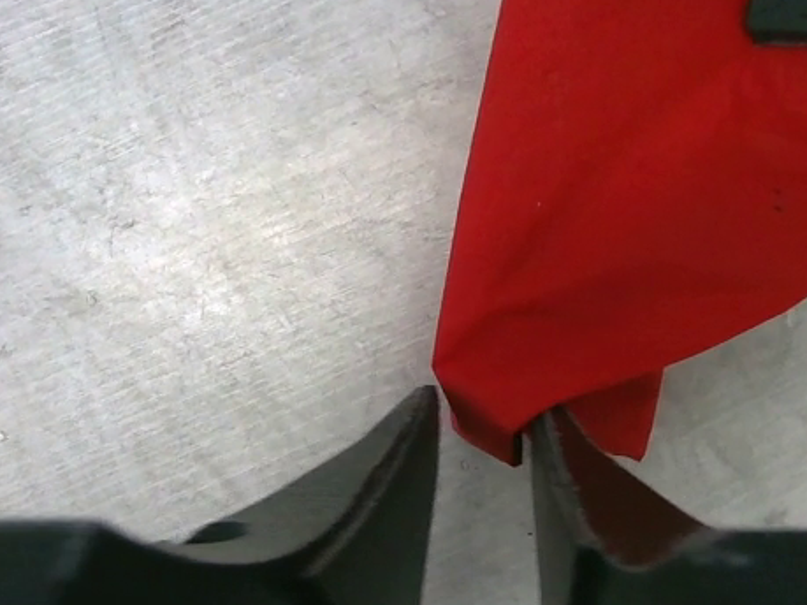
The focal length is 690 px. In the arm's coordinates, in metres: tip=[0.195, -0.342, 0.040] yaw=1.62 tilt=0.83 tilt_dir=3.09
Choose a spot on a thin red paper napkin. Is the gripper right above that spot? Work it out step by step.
Thin red paper napkin: pixel (676, 178)
Going straight down, the gripper lands at: (486, 401)
Gap right in the picture ≈ 0.041 m
Gap up in the picture ≈ 0.049 m
Picture right, in the arm's axes = (cos(yaw), sin(yaw)) = (cos(1.62), sin(1.62)) = (-0.049, 0.999)
Picture up, in the arm's axes = (-sin(yaw), cos(yaw)) = (-0.999, -0.049)
Move = gap right × picture right + gap up × picture up = 0.041 × (-0.049, 0.999) + 0.049 × (-0.999, -0.049) = (-0.051, 0.039) m
Goal = tip + move = (0.195, -0.342) + (-0.051, 0.039) = (0.144, -0.303) m
Length of the move = √((-0.051)² + 0.039²) = 0.064 m
Lined up (within 0.02 m)? 0.064 ≥ 0.02, so no
